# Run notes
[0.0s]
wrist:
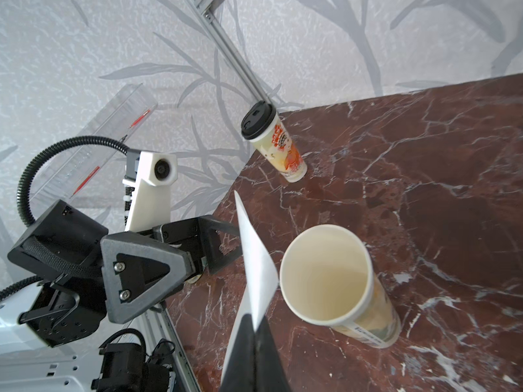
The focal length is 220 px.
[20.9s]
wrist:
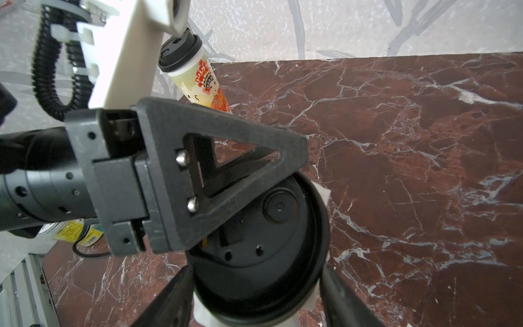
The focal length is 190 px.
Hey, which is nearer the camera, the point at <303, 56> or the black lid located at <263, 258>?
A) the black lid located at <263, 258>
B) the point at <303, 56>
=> A
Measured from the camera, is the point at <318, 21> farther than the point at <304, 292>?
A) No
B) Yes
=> B
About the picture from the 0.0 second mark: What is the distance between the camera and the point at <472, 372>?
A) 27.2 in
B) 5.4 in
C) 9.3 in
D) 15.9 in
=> C
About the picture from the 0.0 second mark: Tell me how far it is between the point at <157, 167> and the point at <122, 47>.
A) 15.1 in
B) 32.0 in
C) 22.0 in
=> C
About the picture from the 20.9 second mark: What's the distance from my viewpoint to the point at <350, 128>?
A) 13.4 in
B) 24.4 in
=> A
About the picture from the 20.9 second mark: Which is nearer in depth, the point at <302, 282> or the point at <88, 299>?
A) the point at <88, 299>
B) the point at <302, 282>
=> B
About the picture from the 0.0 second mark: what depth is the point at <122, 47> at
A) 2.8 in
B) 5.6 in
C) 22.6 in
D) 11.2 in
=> C
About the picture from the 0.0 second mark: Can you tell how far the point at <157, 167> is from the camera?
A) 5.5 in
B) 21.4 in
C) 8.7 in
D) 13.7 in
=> C
